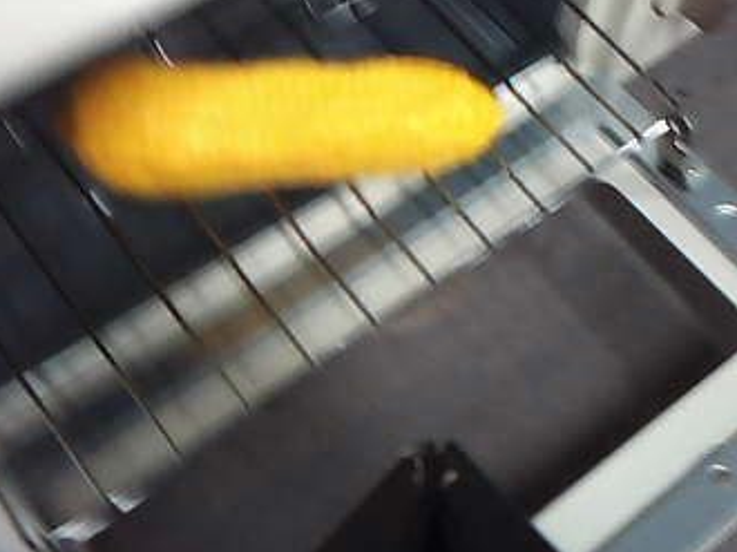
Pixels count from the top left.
What's the left-right, up-down, front-back correction to get the jaws on the corn at 186,128?
6.9 cm left, 1.1 cm up and 16.8 cm forward to get there.
What's the distance from the claw tips to the cream-white Toshiba toaster oven at 275,367?
My estimate: 27.4 cm.
